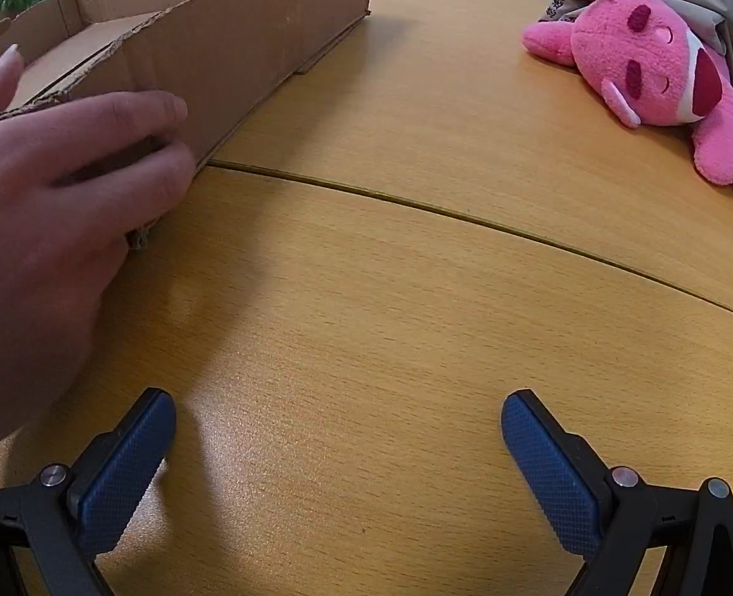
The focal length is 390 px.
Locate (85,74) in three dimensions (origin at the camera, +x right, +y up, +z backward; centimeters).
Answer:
(-8.8, 7.0, -8.4)

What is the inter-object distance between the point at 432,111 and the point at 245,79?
10.8cm

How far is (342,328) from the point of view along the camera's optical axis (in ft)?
0.415

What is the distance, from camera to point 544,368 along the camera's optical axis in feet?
0.398

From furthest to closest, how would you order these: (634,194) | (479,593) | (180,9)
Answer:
(634,194)
(180,9)
(479,593)

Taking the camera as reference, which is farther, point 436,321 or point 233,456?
point 436,321

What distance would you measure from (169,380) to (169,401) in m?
0.014

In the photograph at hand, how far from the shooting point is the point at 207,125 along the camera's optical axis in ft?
0.537

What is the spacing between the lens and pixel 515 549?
89mm

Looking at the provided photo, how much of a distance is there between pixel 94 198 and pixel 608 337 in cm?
17.7

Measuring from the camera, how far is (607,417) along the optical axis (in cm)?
11.1

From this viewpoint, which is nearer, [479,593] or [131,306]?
[479,593]

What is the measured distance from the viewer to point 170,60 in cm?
12.0

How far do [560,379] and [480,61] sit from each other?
26.7cm

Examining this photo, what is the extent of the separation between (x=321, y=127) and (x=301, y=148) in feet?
0.075

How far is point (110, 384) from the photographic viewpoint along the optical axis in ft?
0.356

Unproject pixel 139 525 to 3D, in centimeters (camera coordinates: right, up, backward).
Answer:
(-6.4, -6.7, -8.5)

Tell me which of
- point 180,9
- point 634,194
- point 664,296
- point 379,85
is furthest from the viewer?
point 379,85

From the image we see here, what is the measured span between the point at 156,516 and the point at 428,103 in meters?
0.242

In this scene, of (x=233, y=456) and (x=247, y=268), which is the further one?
(x=247, y=268)

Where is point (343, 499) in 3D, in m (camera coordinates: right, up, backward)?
(-0.005, -0.055, -0.096)

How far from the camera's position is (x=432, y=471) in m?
0.102

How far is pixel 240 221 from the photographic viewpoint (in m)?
0.151
